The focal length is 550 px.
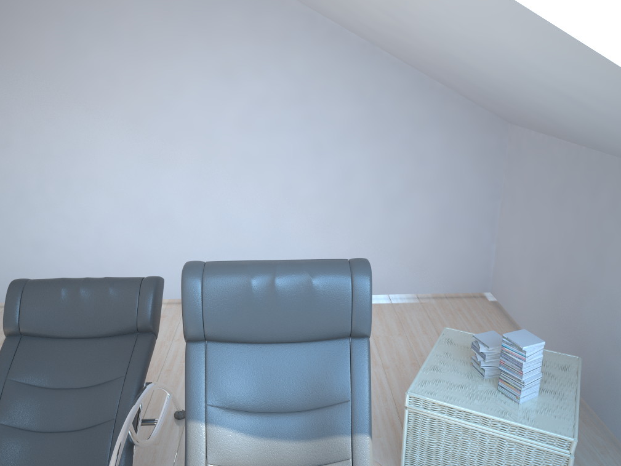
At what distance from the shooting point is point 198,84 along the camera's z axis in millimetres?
4103

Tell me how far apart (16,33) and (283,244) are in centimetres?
251

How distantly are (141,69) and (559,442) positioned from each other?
3570mm

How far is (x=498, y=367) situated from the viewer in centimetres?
268

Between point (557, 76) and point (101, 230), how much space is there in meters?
3.65

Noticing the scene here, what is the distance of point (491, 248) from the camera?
464 centimetres

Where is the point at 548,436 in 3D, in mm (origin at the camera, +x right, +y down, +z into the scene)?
(1014, 868, 2324)

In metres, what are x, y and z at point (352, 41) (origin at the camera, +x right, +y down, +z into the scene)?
(0.31, -1.43, 4.07)

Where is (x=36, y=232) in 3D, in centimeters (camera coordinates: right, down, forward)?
(-221, 0, 440)

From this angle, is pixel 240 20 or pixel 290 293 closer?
pixel 290 293

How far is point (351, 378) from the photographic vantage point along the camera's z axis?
6.75 feet

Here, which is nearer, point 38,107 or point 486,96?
point 486,96

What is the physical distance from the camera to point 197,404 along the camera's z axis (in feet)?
6.52

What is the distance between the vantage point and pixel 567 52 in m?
1.50

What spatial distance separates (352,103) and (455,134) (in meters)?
0.86

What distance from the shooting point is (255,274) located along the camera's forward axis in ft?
6.84

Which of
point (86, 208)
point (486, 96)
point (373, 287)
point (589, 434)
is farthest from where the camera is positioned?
point (373, 287)

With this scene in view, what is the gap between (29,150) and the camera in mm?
4195

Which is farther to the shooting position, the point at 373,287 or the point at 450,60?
the point at 373,287

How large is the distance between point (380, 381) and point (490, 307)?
4.98 feet

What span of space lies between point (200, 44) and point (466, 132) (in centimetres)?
214

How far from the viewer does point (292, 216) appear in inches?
176

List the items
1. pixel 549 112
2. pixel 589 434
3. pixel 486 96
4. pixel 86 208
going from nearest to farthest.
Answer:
1. pixel 549 112
2. pixel 589 434
3. pixel 486 96
4. pixel 86 208
